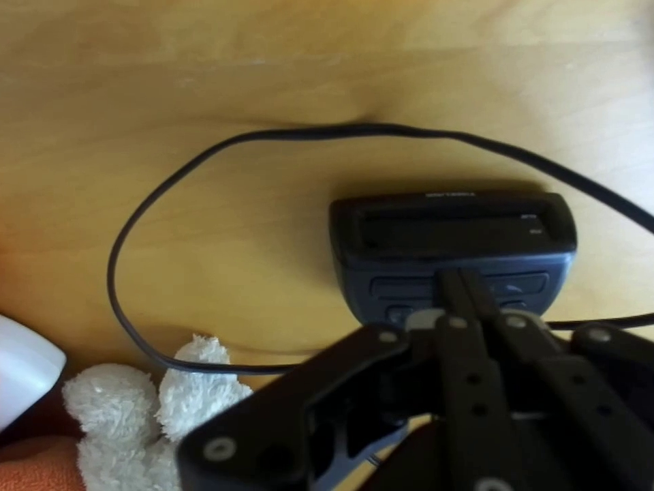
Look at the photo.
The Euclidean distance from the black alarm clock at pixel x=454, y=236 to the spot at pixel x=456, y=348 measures 3.6 inches.
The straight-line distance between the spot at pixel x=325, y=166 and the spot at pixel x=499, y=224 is 3.0 inches.
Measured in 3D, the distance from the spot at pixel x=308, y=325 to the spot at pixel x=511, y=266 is 4.3 inches.
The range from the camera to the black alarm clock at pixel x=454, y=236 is 7.7 inches.
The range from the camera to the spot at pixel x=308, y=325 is 10.1 inches.
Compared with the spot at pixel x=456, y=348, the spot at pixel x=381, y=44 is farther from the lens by 2.9 inches.
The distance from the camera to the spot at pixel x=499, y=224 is 7.8 inches.
